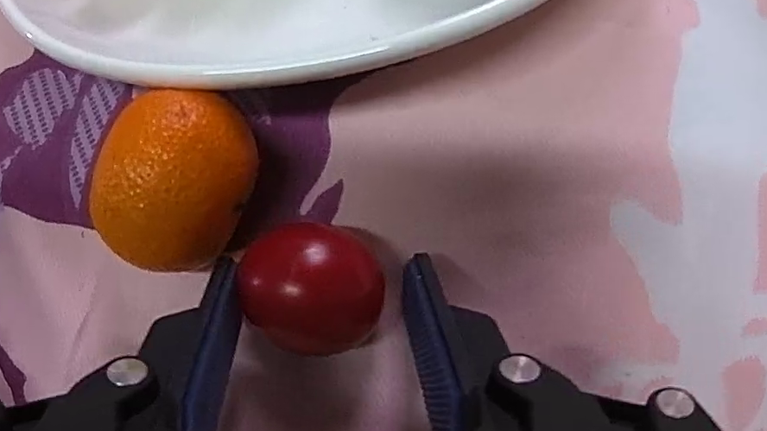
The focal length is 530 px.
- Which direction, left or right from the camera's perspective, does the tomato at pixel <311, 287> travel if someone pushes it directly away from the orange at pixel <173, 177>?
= right
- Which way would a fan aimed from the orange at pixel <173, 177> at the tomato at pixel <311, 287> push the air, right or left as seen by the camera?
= right
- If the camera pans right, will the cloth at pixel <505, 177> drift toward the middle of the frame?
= yes
